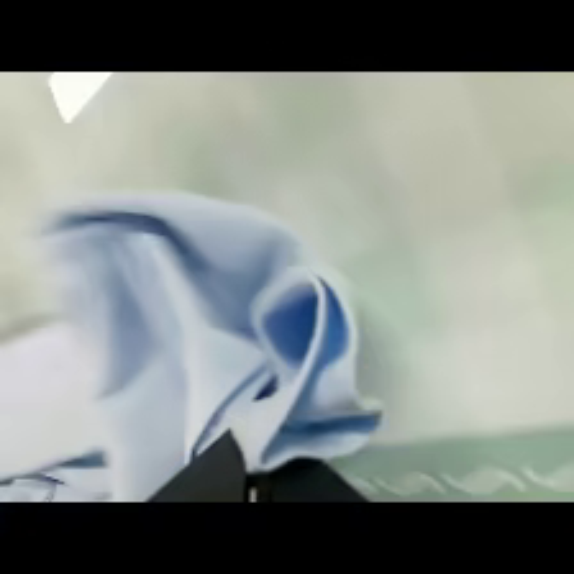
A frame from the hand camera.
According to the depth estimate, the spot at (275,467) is 0.152m from the camera.
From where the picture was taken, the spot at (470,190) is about 0.188m away.
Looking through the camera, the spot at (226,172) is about 0.252m away.
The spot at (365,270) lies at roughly 0.231m from the camera.
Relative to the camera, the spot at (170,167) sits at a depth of 0.270m.
